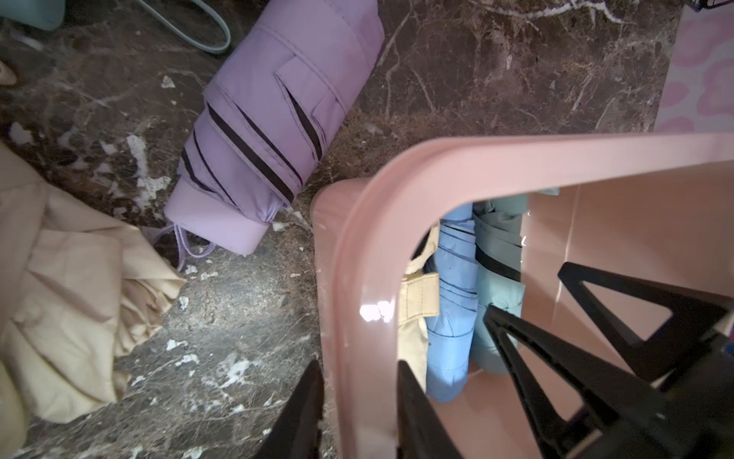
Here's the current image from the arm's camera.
Looking through the camera, the lilac umbrella seen at x=269, y=131 is about 13.2cm away.
The camera is separated from the point at x=69, y=296 by 10.4cm.
Of the point at x=131, y=419 and the point at x=552, y=30, the shallower in depth is the point at x=131, y=419.
Between the point at x=91, y=326 and the point at x=583, y=26, the one that lies farther from the camera is the point at x=583, y=26.
